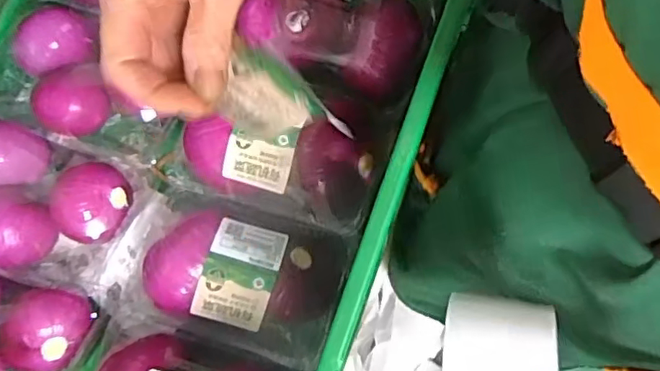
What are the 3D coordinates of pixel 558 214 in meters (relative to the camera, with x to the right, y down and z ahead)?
(0.127, 0.016, 0.302)

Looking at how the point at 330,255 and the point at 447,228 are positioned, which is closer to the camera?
the point at 447,228

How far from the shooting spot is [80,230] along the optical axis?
48.6 centimetres

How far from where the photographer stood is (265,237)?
0.473m

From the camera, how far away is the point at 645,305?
0.275 metres

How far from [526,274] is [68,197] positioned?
0.362 meters

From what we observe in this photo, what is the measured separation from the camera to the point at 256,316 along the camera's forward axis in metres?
0.456

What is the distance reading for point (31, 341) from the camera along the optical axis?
0.467 meters

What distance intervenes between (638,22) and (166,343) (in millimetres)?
413

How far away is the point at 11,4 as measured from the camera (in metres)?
0.531

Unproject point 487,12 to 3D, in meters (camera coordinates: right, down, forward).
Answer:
(0.099, -0.109, 0.340)

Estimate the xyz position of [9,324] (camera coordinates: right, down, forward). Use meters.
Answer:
(-0.245, 0.106, 0.471)

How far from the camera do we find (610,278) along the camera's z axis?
28.8 cm

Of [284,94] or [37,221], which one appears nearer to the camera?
[284,94]

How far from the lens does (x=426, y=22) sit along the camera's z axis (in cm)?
47.9

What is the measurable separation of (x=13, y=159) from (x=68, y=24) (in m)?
0.125

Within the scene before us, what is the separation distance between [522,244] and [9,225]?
0.390 meters

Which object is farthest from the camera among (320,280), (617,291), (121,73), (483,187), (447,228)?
(320,280)

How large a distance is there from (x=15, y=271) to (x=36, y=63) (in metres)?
0.175

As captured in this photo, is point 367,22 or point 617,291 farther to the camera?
point 367,22

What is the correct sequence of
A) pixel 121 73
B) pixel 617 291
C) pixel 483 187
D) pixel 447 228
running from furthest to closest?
pixel 447 228 > pixel 483 187 > pixel 617 291 > pixel 121 73

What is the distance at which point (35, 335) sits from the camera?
46.9 centimetres

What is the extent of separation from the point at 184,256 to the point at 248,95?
21.1 centimetres
